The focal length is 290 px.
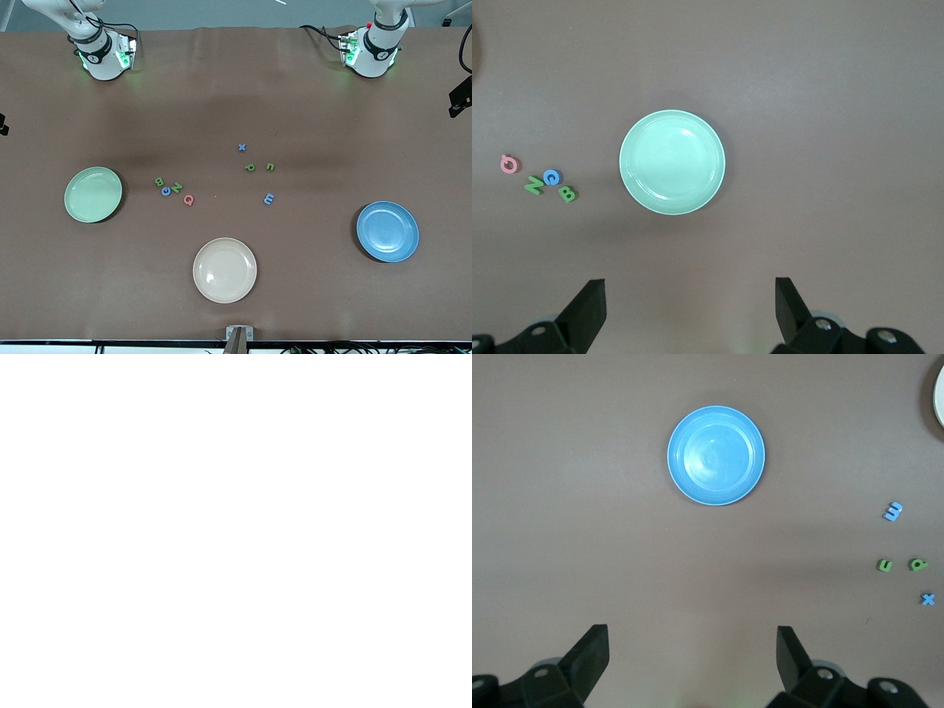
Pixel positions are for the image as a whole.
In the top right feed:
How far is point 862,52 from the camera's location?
1.740 feet

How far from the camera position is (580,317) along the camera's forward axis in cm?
11.9

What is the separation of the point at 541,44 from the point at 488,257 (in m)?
0.45

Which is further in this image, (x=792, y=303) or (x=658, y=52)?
(x=658, y=52)

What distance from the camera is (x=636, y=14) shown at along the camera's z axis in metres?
0.52

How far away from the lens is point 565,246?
598 mm

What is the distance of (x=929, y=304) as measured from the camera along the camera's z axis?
2.008ft

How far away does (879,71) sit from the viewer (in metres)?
0.54

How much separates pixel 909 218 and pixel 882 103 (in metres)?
0.24

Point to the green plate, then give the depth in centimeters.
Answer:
[671,163], 56.3 centimeters

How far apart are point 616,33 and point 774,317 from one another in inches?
25.84

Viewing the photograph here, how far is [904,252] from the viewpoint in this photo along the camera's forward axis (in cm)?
59.4

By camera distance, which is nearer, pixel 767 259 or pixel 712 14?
pixel 712 14

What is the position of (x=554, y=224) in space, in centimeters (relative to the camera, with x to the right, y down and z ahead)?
(-31.5, 9.8, 59.0)

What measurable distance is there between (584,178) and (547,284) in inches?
9.92

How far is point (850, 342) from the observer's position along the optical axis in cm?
10.0

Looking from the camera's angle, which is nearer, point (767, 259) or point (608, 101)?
point (608, 101)

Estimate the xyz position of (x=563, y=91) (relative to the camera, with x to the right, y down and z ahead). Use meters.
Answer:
(-0.275, -0.163, 0.546)
